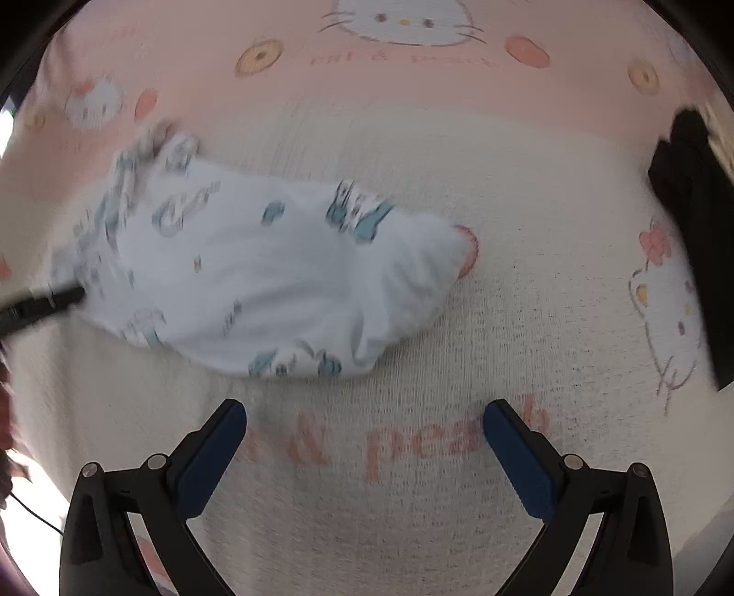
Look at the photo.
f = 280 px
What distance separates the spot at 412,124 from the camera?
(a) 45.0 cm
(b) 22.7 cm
(b)

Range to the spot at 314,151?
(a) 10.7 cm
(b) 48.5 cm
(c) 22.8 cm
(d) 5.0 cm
(c)

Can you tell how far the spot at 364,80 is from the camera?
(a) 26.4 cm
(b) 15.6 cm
(a)

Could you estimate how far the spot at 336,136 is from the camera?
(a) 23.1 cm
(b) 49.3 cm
(a)

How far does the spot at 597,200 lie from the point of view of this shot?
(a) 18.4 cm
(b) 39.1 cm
(a)

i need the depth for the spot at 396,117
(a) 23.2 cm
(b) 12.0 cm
(a)

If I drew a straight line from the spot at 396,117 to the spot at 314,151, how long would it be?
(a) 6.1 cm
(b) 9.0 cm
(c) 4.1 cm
(b)

